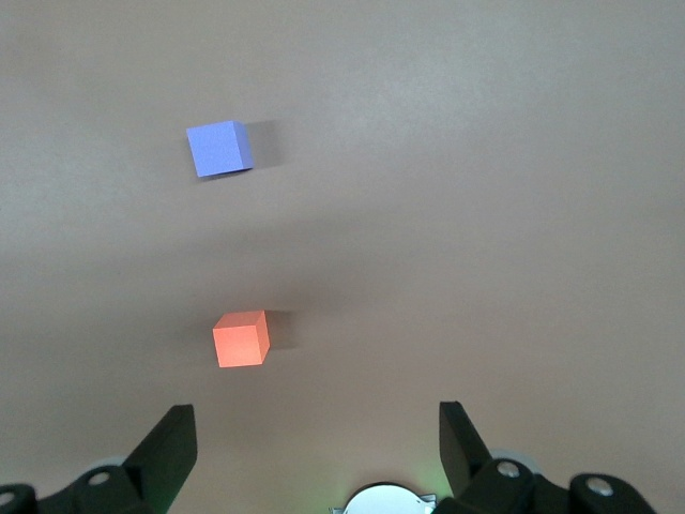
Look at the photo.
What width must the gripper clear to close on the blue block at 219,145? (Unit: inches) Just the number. 2.9
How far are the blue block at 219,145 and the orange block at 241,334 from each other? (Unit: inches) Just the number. 10.1
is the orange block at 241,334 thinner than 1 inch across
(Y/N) N
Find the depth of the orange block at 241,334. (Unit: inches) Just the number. 22.8
